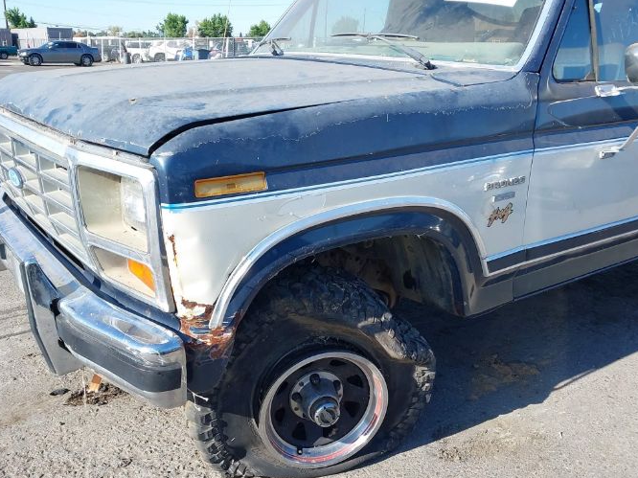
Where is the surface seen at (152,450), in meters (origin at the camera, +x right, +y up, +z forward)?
(-0.76, -0.97, 2.93)

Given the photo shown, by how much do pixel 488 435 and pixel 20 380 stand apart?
2446 mm

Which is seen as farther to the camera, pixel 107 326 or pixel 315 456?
pixel 315 456

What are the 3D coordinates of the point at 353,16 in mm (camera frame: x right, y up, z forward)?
(203, 1302, 3852)

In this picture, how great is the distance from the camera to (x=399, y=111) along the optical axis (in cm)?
244

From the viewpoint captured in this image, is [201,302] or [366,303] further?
[366,303]

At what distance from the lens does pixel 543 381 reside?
12.0ft

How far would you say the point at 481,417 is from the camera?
3.31 meters

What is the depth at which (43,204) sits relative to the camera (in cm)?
280

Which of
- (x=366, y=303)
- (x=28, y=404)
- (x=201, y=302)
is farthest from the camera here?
(x=28, y=404)

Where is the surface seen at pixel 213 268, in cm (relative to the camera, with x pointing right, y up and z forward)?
(-34, -10, 210)

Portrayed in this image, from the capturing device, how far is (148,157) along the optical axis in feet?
6.66

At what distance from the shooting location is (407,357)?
2.76 meters

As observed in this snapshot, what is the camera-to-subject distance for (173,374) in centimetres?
213

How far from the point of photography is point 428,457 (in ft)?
9.81

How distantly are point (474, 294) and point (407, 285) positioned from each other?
315 mm

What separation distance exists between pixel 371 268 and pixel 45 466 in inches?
67.5

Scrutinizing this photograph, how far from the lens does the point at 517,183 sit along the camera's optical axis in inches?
112

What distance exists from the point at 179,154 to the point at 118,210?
510 mm

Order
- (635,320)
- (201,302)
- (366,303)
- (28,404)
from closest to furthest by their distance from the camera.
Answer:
(201,302)
(366,303)
(28,404)
(635,320)

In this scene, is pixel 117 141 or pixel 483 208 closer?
pixel 117 141

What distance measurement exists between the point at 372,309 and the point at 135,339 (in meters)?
0.96

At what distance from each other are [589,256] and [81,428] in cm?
266
